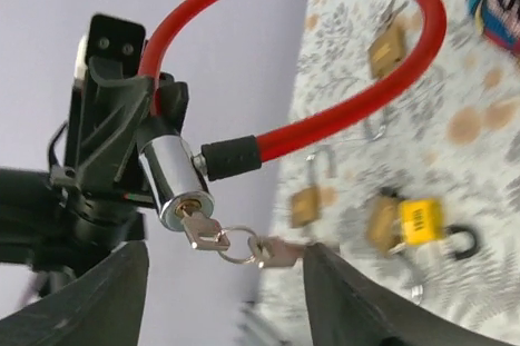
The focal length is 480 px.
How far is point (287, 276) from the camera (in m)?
0.788
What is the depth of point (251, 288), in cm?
92.4
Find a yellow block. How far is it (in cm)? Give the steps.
Pixel: (422, 211)
Opposite edges: (419, 199), (424, 243)
Size in the image = √((424 - 419)² + (243 - 199)²) = 44 px
Physical size ≈ 4.7 cm
Distance = focal length · physical size / size in the image = 480 · 4.7 / 44 = 51.3 cm
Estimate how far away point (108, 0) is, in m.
0.760
